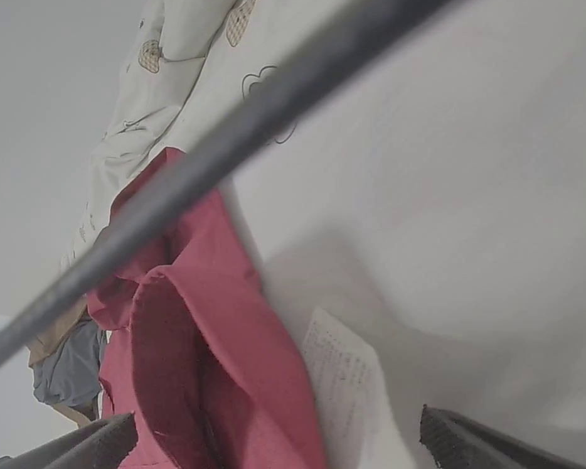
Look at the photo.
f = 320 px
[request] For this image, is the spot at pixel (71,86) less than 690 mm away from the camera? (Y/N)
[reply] N
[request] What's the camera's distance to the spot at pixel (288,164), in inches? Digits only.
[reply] 6.2
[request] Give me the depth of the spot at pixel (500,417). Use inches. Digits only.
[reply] 2.5
